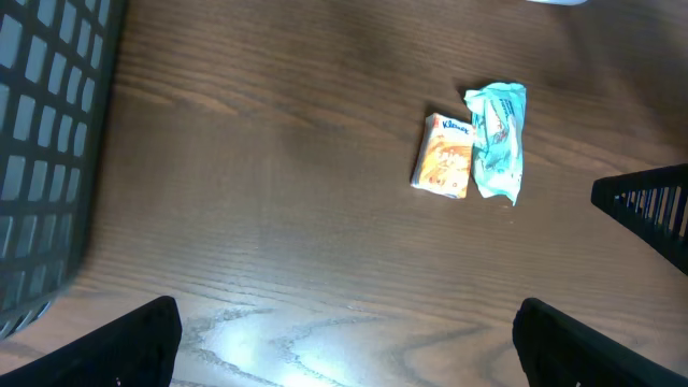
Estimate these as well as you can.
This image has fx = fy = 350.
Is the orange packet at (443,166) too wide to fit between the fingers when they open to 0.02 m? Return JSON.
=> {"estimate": true}
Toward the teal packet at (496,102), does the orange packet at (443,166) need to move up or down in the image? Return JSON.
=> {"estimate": "up"}
